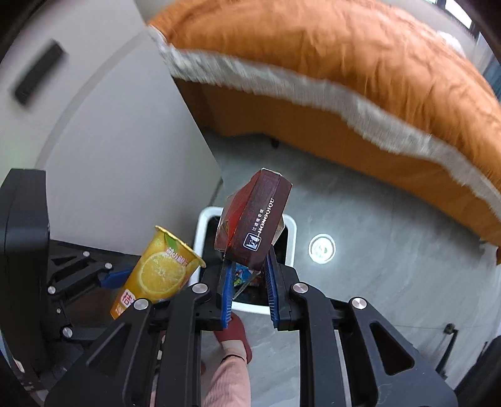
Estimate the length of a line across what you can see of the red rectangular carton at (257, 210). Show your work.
Real size ≈ 5.4 cm
Opposite edges: (230, 259), (279, 173)
Size in pixels = √((279 − 230)² + (259 − 173)²) = 99 px
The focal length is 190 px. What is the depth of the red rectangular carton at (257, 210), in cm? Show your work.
Depth = focal length × real size ÷ size in pixels = 190 × 5.4 ÷ 99 = 10.4 cm
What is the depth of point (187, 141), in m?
0.415
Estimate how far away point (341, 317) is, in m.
0.061
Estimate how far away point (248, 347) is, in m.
0.546
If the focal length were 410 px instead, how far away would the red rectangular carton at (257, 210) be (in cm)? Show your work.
Depth = focal length × real size ÷ size in pixels = 410 × 5.4 ÷ 99 = 22.4 cm
